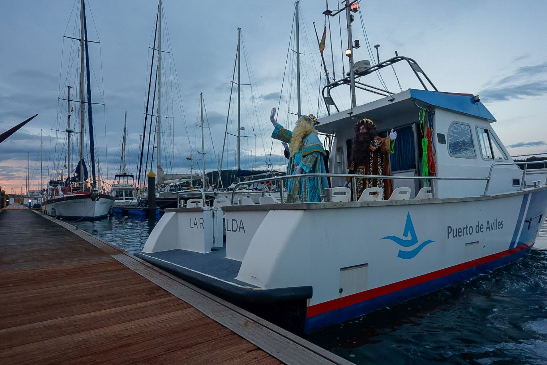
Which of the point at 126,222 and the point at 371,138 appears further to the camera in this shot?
the point at 126,222

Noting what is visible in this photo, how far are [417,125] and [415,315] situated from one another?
134 inches

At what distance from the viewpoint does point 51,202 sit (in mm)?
24969

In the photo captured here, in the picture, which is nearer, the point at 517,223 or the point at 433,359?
the point at 433,359

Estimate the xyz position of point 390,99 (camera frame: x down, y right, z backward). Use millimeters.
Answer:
(-1346, 1884, -5422)

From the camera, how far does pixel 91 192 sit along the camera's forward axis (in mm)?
21609

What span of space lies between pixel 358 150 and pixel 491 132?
3514mm

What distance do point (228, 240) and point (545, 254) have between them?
7599 millimetres

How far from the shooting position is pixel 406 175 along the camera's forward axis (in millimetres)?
6316

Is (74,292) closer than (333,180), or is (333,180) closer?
(74,292)

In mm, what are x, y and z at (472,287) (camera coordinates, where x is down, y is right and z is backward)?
(1605, 3038, -5133)

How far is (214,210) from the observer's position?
5461mm

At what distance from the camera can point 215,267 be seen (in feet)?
14.0

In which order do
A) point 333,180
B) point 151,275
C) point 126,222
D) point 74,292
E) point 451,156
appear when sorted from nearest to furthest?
point 74,292 < point 151,275 < point 451,156 < point 333,180 < point 126,222

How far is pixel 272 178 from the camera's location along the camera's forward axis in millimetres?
3682

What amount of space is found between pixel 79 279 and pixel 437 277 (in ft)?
16.0

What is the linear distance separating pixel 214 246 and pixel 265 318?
7.33 feet

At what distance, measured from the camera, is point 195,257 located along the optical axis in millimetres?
5082

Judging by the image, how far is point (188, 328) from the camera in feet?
8.76

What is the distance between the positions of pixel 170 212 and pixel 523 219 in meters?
6.73

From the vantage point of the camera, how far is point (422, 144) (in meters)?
5.51

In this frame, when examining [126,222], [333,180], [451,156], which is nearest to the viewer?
[451,156]

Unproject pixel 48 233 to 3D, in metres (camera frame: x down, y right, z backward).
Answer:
(1.62, -7.14, -10.67)
